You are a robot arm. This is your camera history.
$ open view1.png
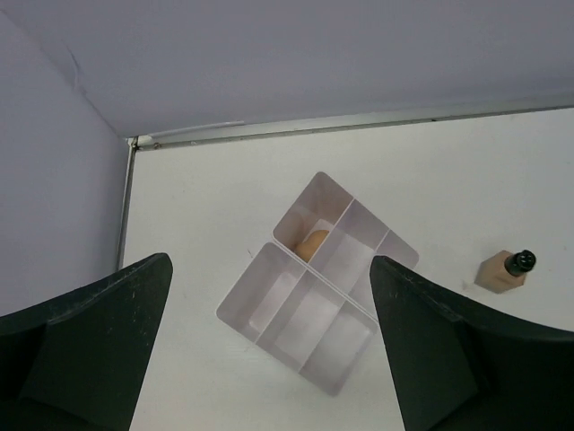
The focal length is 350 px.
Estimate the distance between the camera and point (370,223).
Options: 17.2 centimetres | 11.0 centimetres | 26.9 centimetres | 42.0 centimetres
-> 42.0 centimetres
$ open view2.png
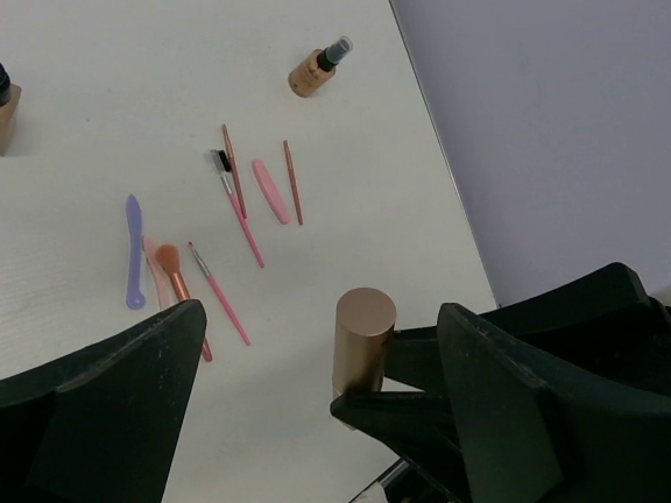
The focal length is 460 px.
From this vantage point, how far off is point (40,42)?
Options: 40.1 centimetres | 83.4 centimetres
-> 40.1 centimetres
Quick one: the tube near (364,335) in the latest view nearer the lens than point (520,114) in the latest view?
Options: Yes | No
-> Yes
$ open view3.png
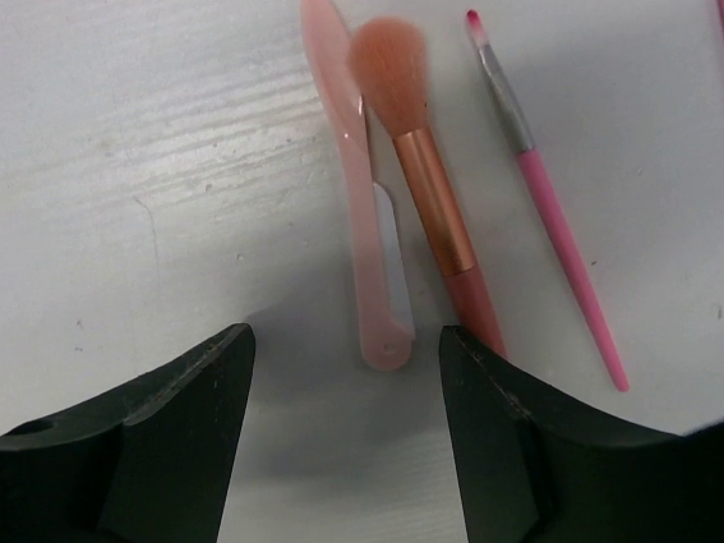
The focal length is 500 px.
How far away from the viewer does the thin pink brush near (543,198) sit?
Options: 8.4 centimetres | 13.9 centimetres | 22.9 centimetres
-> 13.9 centimetres
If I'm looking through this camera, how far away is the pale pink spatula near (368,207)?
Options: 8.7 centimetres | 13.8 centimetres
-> 13.8 centimetres
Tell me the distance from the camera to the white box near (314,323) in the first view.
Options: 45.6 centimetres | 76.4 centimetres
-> 45.6 centimetres
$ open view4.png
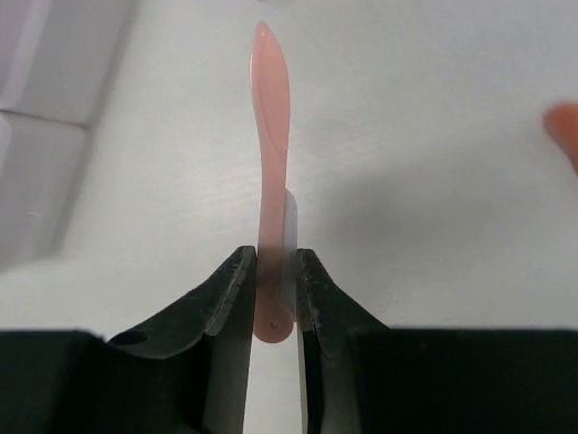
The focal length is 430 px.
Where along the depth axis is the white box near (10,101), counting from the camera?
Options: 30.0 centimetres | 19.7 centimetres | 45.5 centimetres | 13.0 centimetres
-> 19.7 centimetres
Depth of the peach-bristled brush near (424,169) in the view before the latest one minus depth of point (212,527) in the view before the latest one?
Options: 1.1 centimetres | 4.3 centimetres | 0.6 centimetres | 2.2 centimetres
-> 2.2 centimetres
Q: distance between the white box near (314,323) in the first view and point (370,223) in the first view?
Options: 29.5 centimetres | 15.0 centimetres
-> 15.0 centimetres
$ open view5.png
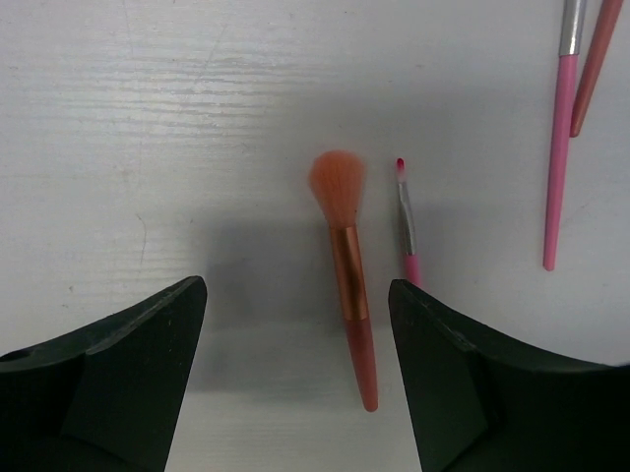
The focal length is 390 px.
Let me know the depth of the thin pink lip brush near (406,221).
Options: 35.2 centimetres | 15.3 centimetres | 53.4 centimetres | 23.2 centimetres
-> 15.3 centimetres
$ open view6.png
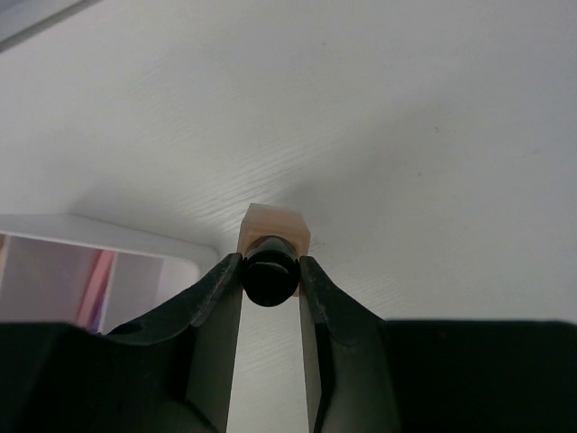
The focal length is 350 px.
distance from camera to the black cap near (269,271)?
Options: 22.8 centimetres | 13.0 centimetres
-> 13.0 centimetres
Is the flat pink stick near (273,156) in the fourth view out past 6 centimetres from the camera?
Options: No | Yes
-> Yes
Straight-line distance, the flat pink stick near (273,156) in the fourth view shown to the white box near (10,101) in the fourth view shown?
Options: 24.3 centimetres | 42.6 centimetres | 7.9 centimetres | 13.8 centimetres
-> 13.8 centimetres
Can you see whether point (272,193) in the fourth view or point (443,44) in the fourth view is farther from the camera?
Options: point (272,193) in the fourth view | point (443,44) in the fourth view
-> point (443,44) in the fourth view
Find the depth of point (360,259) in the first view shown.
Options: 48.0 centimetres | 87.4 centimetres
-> 48.0 centimetres
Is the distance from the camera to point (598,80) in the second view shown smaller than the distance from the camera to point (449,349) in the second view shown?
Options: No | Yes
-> No
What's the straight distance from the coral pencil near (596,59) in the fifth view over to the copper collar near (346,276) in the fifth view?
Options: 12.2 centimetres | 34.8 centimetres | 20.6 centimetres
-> 12.2 centimetres
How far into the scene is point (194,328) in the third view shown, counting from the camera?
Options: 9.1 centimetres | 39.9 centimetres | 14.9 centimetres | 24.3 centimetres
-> 14.9 centimetres
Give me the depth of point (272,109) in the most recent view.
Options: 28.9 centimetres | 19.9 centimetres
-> 28.9 centimetres
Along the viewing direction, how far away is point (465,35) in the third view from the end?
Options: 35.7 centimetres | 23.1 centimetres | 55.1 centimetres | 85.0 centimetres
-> 23.1 centimetres
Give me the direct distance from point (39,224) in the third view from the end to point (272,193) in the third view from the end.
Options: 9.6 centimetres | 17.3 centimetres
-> 17.3 centimetres
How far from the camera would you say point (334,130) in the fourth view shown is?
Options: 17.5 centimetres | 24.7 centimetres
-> 24.7 centimetres
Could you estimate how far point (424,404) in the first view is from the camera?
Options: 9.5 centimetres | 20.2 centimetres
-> 9.5 centimetres
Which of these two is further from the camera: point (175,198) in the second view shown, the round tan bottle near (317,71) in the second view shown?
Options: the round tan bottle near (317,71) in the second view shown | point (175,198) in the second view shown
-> the round tan bottle near (317,71) in the second view shown
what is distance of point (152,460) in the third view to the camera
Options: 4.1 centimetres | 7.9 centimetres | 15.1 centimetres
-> 7.9 centimetres
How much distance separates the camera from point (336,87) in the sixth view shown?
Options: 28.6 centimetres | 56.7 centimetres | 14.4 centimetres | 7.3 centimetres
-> 28.6 centimetres
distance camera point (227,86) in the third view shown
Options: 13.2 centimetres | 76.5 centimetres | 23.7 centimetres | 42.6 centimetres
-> 13.2 centimetres
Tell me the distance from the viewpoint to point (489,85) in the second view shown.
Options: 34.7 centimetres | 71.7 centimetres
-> 71.7 centimetres
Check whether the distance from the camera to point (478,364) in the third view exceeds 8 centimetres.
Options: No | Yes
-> Yes
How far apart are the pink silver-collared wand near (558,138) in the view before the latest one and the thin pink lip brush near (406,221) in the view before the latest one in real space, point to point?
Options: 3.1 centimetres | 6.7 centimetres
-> 6.7 centimetres
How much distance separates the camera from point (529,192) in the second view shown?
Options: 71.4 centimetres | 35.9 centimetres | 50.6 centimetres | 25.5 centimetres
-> 71.4 centimetres
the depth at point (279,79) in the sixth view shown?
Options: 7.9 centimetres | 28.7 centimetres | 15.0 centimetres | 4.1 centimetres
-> 28.7 centimetres
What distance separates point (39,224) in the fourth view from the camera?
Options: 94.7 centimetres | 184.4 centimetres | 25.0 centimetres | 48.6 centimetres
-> 25.0 centimetres
